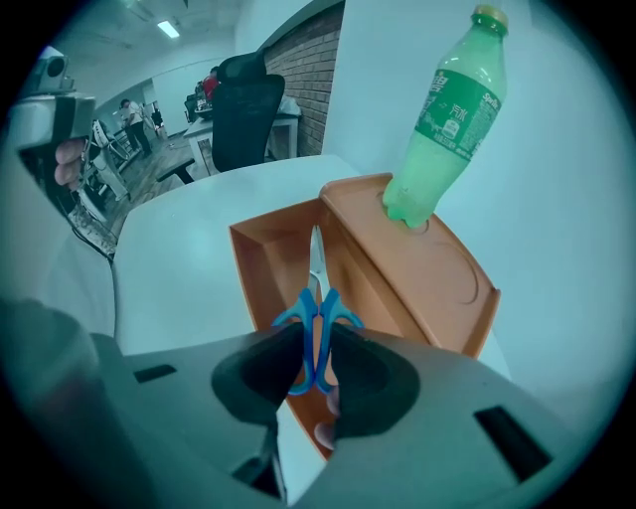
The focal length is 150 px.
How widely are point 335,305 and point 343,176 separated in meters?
0.329

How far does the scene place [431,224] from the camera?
171 mm

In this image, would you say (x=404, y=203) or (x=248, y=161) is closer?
(x=404, y=203)

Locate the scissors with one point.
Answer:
(316, 334)

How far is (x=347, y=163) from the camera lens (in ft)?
1.277

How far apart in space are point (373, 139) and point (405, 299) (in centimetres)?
35.5

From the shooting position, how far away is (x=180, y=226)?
0.692ft

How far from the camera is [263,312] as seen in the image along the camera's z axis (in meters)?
0.154

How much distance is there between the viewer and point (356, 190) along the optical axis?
0.188 meters

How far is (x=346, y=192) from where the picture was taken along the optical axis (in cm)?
18.4

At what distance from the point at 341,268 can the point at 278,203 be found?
0.166m

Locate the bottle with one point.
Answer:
[441,123]

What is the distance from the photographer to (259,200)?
0.261m

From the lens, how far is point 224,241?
205 mm

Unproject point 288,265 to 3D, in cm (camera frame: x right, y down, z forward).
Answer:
(-3.7, 1.6, 18.7)

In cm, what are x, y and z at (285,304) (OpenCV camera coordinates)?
(-3.6, 5.8, 16.2)

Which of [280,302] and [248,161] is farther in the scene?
[248,161]

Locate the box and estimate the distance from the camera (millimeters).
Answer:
(418, 274), 131 millimeters

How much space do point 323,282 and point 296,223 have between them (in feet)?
0.340

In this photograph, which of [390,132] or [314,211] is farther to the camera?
[390,132]
